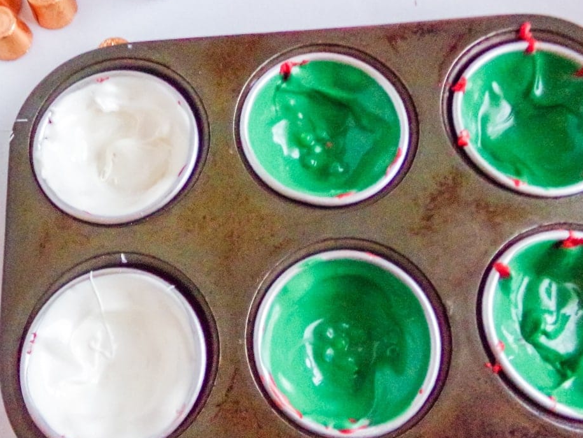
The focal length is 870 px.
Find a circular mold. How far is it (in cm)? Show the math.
Pixel: (347, 345)
Edges: (284, 270), (411, 419)
Span in the image = √((411 - 284)² + (419 - 270)²) = 196 px
Physical span ≈ 6.8 cm
Depth = focal length × physical span / span in the image = 870 × 6.8 / 196 = 30.2 cm
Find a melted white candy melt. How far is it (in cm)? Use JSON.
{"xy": [114, 363], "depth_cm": 30.7}
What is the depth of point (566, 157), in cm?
32.2
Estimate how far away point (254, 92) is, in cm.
31.6
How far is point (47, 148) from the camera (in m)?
0.312
